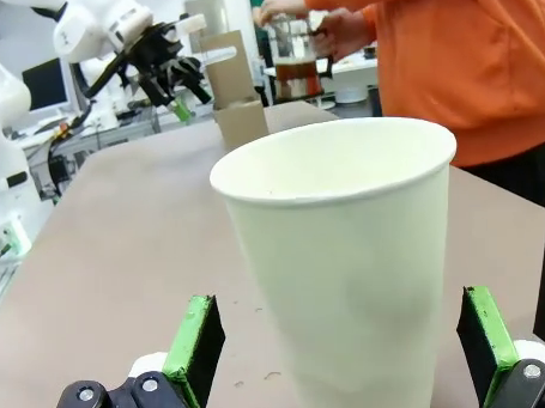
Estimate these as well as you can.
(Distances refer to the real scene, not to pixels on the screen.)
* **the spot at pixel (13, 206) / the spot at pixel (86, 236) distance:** 18.0 in.
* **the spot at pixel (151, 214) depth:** 23.8 in.
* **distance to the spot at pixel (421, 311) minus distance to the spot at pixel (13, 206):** -29.0 in.
